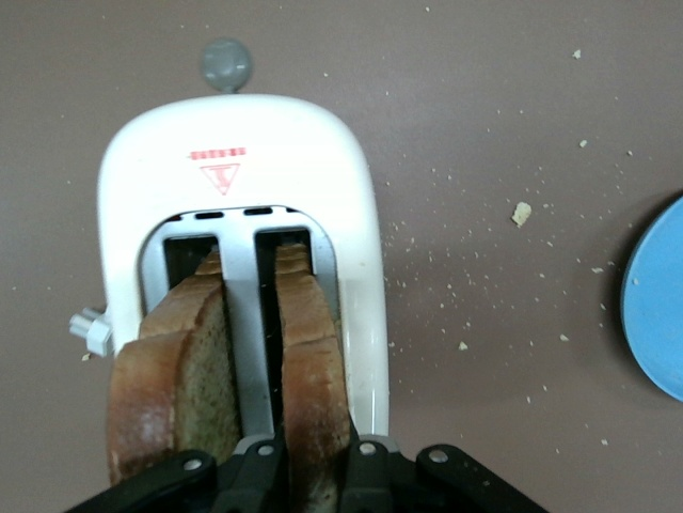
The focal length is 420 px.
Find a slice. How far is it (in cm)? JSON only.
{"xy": [310, 342], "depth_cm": 13.1}
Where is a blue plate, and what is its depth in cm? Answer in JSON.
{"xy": [656, 310], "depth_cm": 35.3}
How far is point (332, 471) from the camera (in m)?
0.115
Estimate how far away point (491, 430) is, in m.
0.374
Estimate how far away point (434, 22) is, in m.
0.324
